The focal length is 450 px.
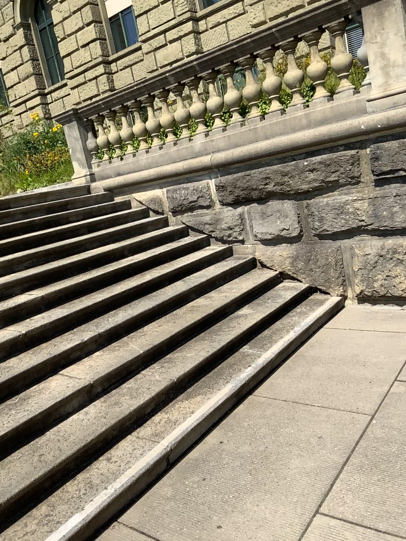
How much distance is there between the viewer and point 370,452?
2.34 metres

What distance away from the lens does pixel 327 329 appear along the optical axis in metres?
4.09

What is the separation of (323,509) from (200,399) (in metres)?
1.14

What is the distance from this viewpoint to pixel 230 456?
2545mm

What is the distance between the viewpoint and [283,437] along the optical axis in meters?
2.62

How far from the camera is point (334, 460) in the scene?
2.33 metres

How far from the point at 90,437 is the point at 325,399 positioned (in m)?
1.49

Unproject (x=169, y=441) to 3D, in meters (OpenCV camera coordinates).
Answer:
(-0.19, 1.02, 2.58)

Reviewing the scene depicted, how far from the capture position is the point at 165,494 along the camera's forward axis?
2330 mm

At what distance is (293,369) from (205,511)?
59.0 inches

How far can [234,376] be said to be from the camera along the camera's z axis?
10.8 ft

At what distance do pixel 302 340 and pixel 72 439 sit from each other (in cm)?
219

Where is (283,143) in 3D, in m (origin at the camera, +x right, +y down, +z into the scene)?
(0.84, -1.24, 4.63)

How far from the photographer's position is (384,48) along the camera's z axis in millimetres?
3893

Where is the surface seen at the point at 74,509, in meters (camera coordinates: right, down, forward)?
(-0.62, 1.20, 2.20)

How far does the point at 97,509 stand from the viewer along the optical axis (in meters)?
2.15
